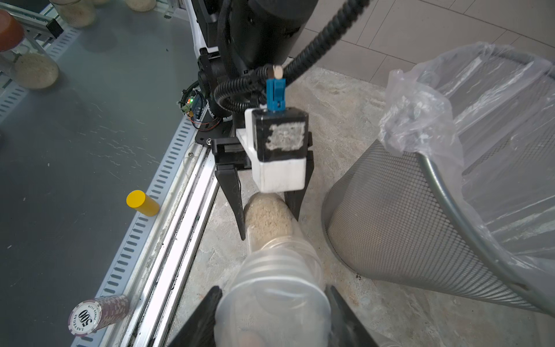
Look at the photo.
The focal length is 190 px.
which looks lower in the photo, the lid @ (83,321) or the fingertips The lid @ (83,321) is lower in the photo.
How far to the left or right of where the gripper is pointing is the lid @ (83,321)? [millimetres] Maybe 258 millimetres left.
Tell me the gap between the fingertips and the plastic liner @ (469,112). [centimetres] Estimated at 34.3 centimetres.
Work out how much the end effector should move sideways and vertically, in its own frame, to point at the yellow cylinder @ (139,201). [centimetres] Go 22.5 centimetres left and 8.7 centimetres down.
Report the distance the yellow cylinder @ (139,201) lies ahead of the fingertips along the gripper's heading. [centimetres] About 22.3 centimetres, forward only.
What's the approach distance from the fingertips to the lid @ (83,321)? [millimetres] Roughly 97 millimetres ahead of the tips.
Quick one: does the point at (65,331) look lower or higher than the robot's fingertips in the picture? In the picture, the point at (65,331) appears lower than the robot's fingertips.
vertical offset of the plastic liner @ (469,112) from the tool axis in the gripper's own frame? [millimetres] Shift 52 millimetres up.
